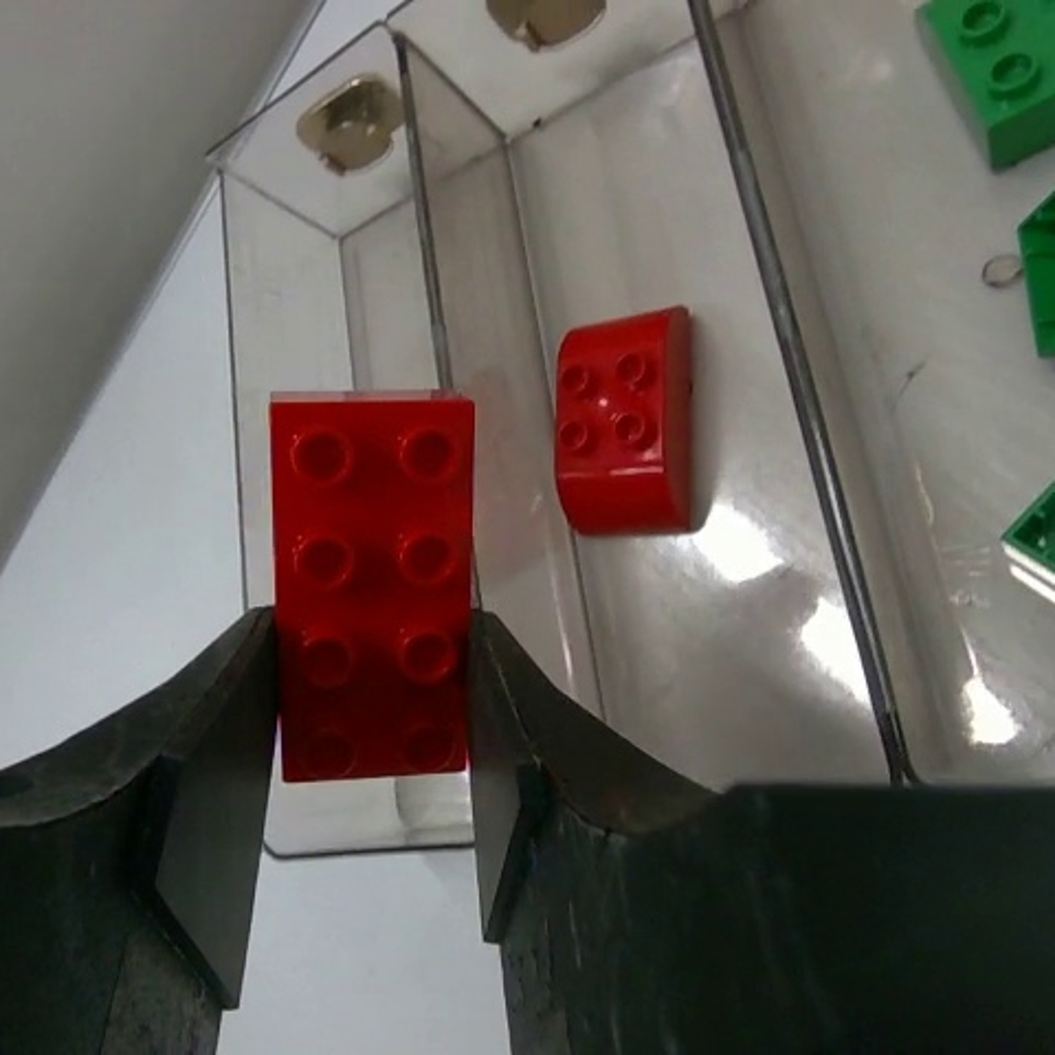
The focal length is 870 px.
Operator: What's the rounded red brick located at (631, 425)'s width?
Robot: 3.5 cm
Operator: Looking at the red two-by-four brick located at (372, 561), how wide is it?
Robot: 3.1 cm
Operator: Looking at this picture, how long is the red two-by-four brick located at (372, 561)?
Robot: 6.2 cm
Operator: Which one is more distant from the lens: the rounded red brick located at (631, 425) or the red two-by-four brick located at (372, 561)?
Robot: the rounded red brick
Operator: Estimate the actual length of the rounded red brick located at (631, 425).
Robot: 5.8 cm
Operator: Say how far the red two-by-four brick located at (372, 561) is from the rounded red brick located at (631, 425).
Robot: 11.3 cm
